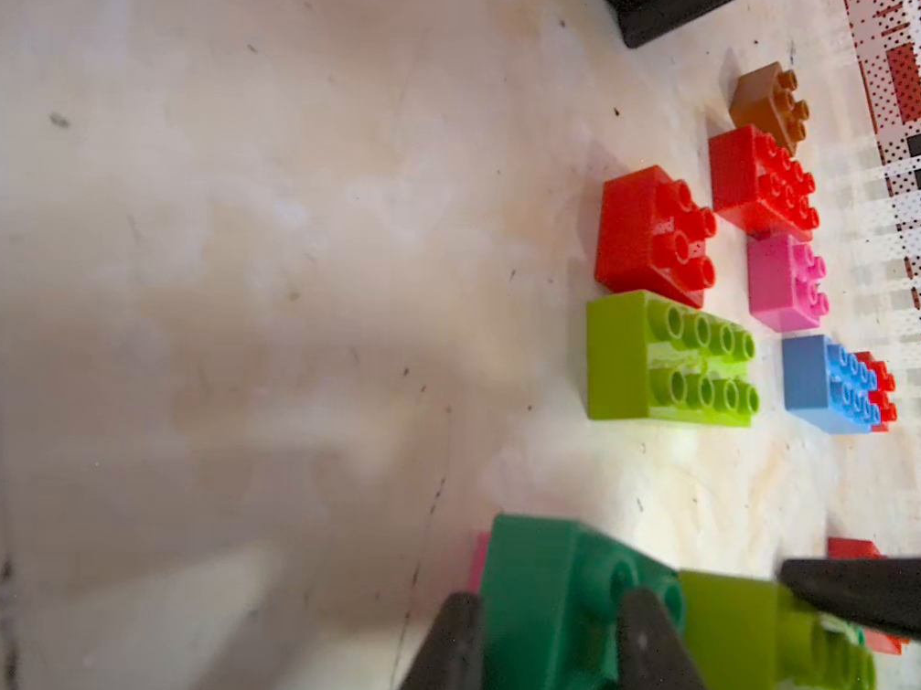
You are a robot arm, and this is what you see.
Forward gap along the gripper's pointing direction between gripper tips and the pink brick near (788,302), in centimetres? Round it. Something like 16 centimetres.
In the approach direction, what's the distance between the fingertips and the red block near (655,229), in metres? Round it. Around 0.10 metres to go.
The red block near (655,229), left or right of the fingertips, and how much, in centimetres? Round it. 3 centimetres right, more or less.
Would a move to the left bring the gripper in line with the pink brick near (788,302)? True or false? False
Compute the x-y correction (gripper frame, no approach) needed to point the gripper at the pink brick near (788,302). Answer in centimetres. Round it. You'd move 10 centimetres right and 4 centimetres down.
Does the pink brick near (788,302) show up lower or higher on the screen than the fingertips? In the photo, the pink brick near (788,302) appears higher than the fingertips.
